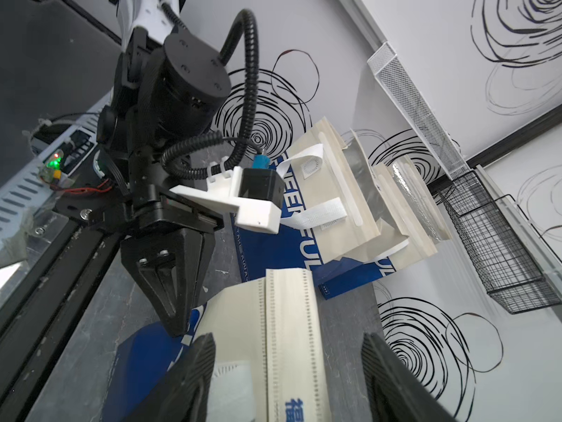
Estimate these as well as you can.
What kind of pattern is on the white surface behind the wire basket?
Black scribbled circles

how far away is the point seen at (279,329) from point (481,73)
roughly 73.0 cm

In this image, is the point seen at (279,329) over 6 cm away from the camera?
yes

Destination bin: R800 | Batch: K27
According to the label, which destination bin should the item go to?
R800

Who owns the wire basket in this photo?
The photo can't tell

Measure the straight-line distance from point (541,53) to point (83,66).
roughly 95.2 cm

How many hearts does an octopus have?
Three hearts

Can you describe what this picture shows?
A black robot arm with a gripper is near cream and blue packages, with a black wire basket and white surfaces decorated with black swirls around it.

